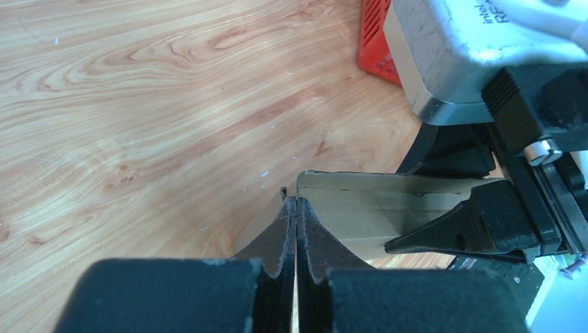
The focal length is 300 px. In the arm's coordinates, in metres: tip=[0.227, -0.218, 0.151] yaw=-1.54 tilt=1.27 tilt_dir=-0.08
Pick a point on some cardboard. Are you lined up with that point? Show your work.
Cardboard: at (370, 206)
Going straight down, the gripper lands at: (296, 204)
Gap right in the image ≈ 0.050 m
Gap up in the image ≈ 0.005 m
Image right, in the arm's axes = (cos(yaw), sin(yaw)) = (cos(-1.54), sin(-1.54)) = (0.031, -1.000)
Image up, in the arm's axes = (-sin(yaw), cos(yaw)) = (1.000, 0.031)
Move = gap right × image right + gap up × image up = 0.050 × (0.031, -1.000) + 0.005 × (1.000, 0.031) = (0.007, -0.050) m
Goal = tip + move = (0.227, -0.218) + (0.007, -0.050) = (0.234, -0.268) m
Distance to move = √(0.007² + (-0.050)²) = 0.050 m
Lined up (within 0.02 m)? 0.050 ≥ 0.02, so no
